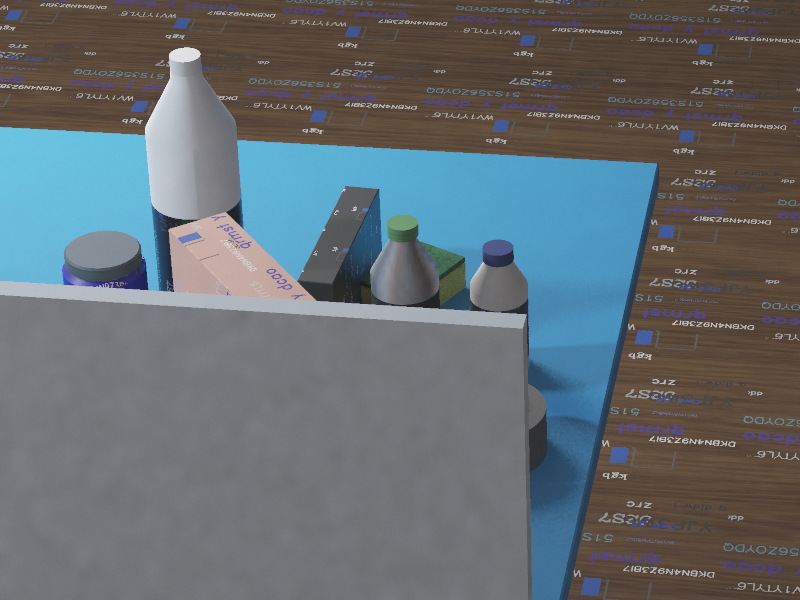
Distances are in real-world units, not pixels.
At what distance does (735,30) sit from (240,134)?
0.834 meters

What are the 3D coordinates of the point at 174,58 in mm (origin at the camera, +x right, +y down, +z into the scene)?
(-214, -229, 3096)

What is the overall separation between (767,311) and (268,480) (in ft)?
6.762

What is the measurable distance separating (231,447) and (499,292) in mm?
642

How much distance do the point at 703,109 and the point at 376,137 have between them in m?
0.505

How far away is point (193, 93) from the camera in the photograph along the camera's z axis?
310.3 cm

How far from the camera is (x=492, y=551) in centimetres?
253.8

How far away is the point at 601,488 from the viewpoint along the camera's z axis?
163.85 inches

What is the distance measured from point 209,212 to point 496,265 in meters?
0.282

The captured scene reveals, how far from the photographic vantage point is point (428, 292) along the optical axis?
3097 mm

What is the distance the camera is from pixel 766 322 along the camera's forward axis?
176.43 inches

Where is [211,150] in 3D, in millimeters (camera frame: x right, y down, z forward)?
(-180, -143, 3113)

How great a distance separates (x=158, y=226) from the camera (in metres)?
3.174

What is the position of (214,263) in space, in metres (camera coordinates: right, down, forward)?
(-0.160, -0.032, 2.819)

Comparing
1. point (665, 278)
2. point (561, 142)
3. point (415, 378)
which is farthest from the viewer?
point (561, 142)

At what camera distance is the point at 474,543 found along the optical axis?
2.537 m

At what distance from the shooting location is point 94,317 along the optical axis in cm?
248.8

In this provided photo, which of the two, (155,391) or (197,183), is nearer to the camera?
(155,391)

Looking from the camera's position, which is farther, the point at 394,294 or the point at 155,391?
the point at 394,294

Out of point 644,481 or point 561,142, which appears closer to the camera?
point 644,481

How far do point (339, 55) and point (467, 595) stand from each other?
8.890ft

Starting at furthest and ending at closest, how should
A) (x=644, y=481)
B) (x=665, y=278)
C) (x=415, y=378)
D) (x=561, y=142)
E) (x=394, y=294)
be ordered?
(x=561, y=142)
(x=665, y=278)
(x=644, y=481)
(x=394, y=294)
(x=415, y=378)

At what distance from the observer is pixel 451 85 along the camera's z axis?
5.099 metres
